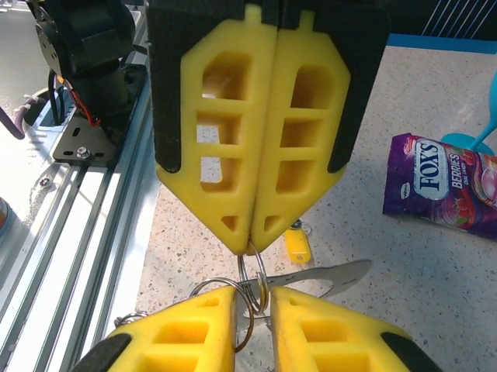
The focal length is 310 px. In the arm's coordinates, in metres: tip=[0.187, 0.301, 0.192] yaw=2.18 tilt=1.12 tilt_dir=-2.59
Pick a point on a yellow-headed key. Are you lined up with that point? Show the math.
Yellow-headed key: at (297, 242)
Spot straight below the gripper: below the picture
Gap right in the picture ~ 0.063 m
Gap up in the picture ~ 0.115 m
Picture right, in the arm's axes = (cos(yaw), sin(yaw)) = (cos(2.18), sin(2.18)) = (-0.572, 0.820)
Picture up, in the arm's axes = (-sin(yaw), cos(yaw)) = (-0.820, -0.572)
Move = gap right * picture right + gap up * picture up = 0.063 * (-0.572, 0.820) + 0.115 * (-0.820, -0.572) = (-0.130, -0.014) m
New position = tip + move = (0.187, 0.301) + (-0.130, -0.014) = (0.057, 0.287) m
Distance to move = sqrt((-0.130)**2 + (-0.014)**2) = 0.131 m
Lined up (within 0.02 m)? 0.131 >= 0.02, so no
